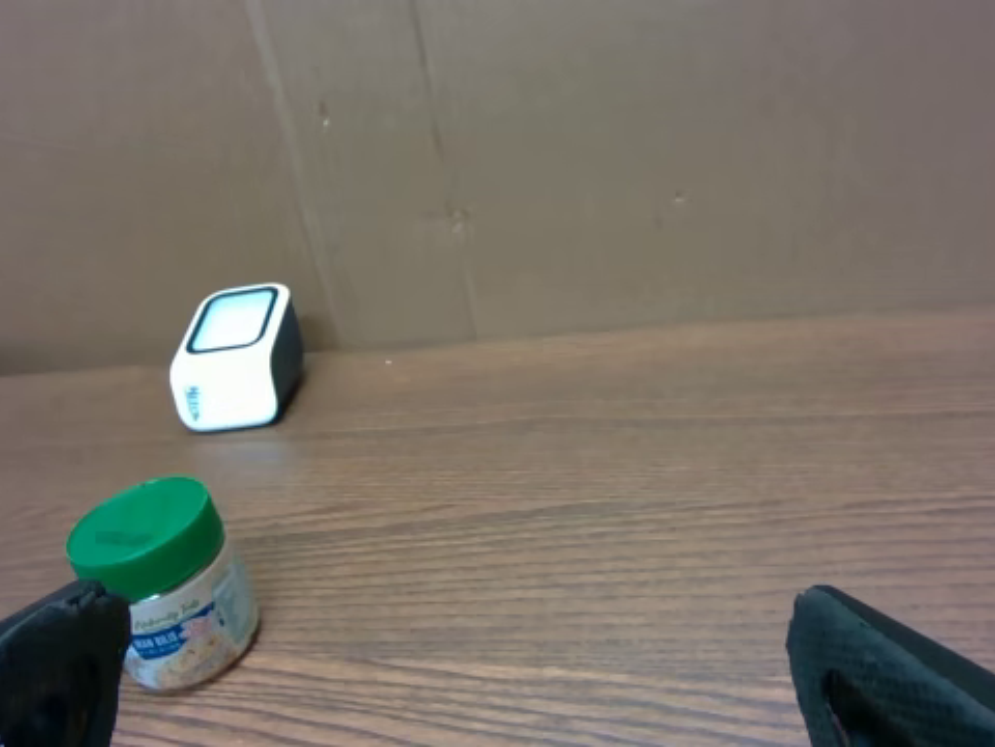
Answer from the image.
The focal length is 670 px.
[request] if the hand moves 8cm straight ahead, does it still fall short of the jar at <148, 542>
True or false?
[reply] True
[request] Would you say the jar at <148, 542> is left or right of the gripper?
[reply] Left
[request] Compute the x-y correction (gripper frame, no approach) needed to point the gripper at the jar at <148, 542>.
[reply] Left by 14.5cm, down by 12.3cm
